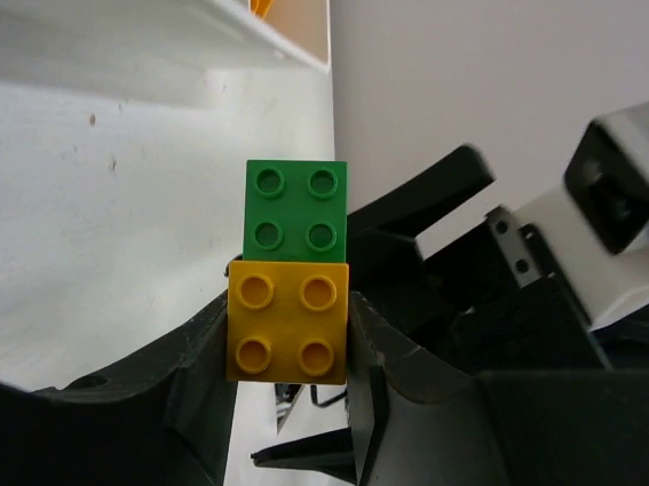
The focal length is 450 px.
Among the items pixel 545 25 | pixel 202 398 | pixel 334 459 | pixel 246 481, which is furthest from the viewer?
pixel 545 25

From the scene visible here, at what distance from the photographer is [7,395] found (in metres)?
0.037

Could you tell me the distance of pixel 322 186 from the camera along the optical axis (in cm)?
13.8

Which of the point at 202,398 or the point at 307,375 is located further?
the point at 307,375

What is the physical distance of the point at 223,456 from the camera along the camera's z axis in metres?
0.109

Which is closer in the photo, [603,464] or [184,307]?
[603,464]

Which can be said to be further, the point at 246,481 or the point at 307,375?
the point at 246,481

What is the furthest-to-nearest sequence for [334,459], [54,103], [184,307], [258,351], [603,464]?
[184,307]
[54,103]
[334,459]
[258,351]
[603,464]

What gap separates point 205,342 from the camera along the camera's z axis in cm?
9.6

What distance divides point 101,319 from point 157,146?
4.48 inches

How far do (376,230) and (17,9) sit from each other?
0.175m

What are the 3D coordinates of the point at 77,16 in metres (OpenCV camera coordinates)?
(-0.105, -0.097, 0.188)

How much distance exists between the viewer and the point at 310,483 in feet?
2.085

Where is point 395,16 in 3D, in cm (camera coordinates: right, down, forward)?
(11.7, -37.3, 74.0)

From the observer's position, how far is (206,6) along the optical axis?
168mm

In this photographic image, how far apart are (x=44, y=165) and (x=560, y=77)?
28.97 inches

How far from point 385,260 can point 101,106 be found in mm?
170

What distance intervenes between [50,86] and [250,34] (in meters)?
0.096

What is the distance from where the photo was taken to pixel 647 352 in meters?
0.199

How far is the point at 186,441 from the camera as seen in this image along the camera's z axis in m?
0.076

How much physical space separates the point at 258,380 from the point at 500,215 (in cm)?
13.5

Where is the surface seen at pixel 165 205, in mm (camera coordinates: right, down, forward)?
(-105, -25, 293)

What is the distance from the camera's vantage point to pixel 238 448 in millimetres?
405
